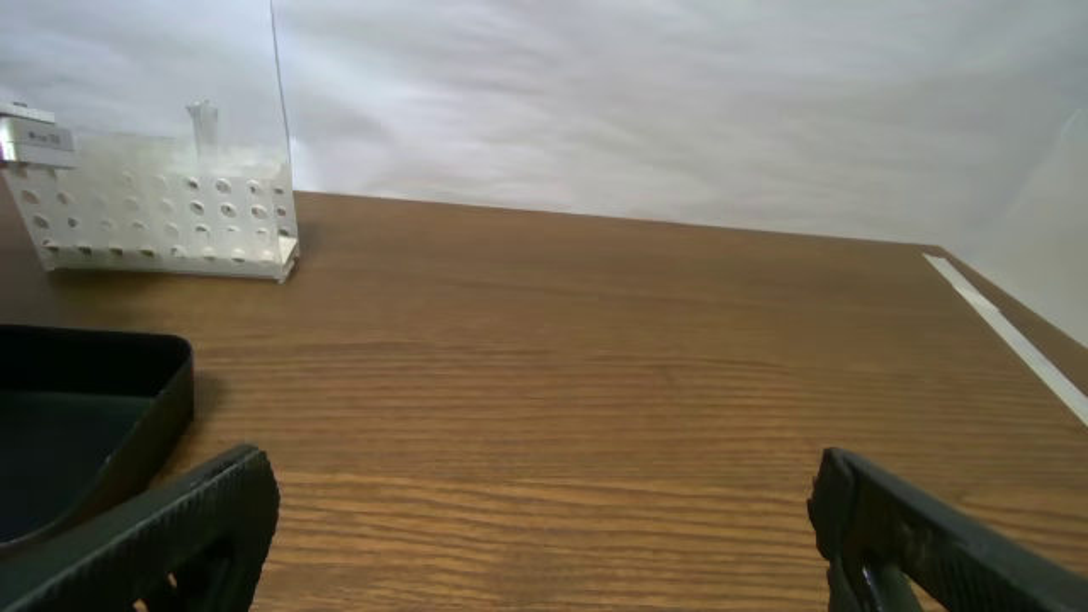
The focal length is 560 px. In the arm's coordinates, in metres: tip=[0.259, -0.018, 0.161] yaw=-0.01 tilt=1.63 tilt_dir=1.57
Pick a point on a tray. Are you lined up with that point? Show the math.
Tray: pixel (85, 408)
Spot straight below the gripper: below the picture
Offset right in the picture ≈ -0.256 m
Offset up in the picture ≈ 0.152 m
Picture right, in the arm's axes = (cos(yaw), sin(yaw)) = (cos(-0.01), sin(-0.01)) = (1.000, -0.010)
Picture up, in the arm's axes = (-sin(yaw), cos(yaw)) = (0.010, 1.000)
Move = offset right · picture right + offset up · picture up = -0.256 · (1.000, -0.010) + 0.152 · (0.010, 1.000) = (-0.254, 0.155) m
Goal = tip + move = (0.259, -0.018) + (-0.254, 0.155) = (0.005, 0.137) m
Distance to move = √((-0.254)² + 0.155²) = 0.298 m
Lined up (within 0.02 m)? 0.298 ≥ 0.02, so no
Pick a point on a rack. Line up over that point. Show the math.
Rack: pixel (162, 211)
Spot straight below the gripper: below the picture
Offset right in the picture ≈ -0.298 m
Offset up in the picture ≈ 0.304 m
Picture right, in the arm's axes = (cos(yaw), sin(yaw)) = (cos(-0.01), sin(-0.01)) = (1.000, -0.010)
Picture up, in the arm's axes = (-sin(yaw), cos(yaw)) = (0.010, 1.000)
Move = offset right · picture right + offset up · picture up = -0.298 · (1.000, -0.010) + 0.304 · (0.010, 1.000) = (-0.295, 0.307) m
Goal = tip + move = (0.259, -0.018) + (-0.295, 0.307) = (-0.036, 0.289) m
Distance to move = √((-0.295)² + 0.307²) = 0.426 m
Lined up before the move (within 0.02 m)? 0.426 ≥ 0.02, so no
